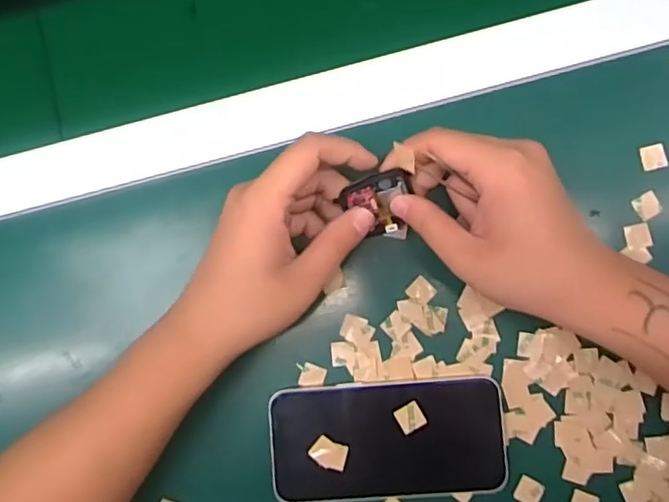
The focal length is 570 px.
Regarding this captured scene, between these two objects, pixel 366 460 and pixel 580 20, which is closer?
pixel 366 460

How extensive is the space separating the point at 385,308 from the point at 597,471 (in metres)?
0.168

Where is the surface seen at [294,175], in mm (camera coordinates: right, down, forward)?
(-21, -40, 303)

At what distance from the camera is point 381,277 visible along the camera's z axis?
373mm

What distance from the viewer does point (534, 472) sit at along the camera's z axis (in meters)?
0.362

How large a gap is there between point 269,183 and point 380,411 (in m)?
0.163

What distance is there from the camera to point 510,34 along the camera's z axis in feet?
1.594

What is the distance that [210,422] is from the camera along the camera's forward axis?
1.254 ft

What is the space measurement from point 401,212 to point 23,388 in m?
0.282

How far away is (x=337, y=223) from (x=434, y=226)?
0.055 m

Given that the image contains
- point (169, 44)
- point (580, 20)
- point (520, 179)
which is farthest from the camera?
point (580, 20)

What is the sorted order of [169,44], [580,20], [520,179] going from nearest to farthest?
[520,179]
[169,44]
[580,20]

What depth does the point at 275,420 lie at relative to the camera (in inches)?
14.28

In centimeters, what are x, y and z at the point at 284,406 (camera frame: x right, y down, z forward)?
(-3.2, 9.8, 36.2)

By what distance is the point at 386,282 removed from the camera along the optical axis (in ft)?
1.223

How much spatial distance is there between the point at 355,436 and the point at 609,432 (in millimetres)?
161

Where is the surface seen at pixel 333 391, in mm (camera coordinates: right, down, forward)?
(0, 89, 364)

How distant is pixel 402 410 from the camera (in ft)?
1.178

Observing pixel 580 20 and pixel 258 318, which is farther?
pixel 580 20

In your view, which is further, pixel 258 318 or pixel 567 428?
pixel 567 428

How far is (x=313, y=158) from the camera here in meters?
0.305

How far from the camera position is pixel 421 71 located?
52.0cm

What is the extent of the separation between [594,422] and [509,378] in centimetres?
6.0
